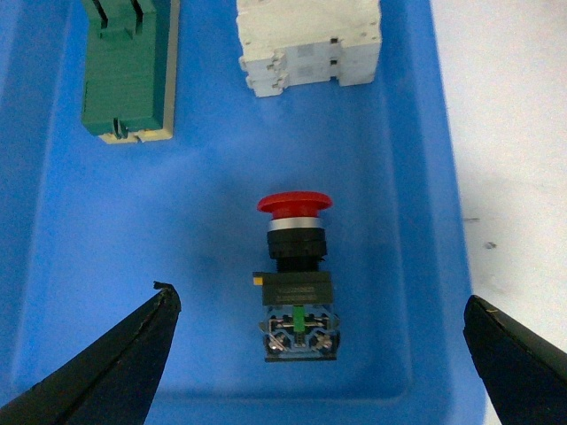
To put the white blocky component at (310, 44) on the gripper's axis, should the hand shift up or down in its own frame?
up
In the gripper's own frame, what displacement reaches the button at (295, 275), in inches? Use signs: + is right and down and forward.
[-0.1, 1.2, 1.8]
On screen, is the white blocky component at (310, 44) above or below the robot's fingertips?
above
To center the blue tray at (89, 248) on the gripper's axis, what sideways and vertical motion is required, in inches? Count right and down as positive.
[-4.8, 1.9]
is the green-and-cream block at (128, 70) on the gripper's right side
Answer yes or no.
no
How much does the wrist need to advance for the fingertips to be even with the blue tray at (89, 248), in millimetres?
91
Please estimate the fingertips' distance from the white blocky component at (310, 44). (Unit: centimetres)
13.5
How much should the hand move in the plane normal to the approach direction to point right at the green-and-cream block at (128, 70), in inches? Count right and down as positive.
[-3.7, -1.7]
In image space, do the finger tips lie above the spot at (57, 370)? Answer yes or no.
yes
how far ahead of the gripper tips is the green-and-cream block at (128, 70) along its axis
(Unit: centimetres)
13.1
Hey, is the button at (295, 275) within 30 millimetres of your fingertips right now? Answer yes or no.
no
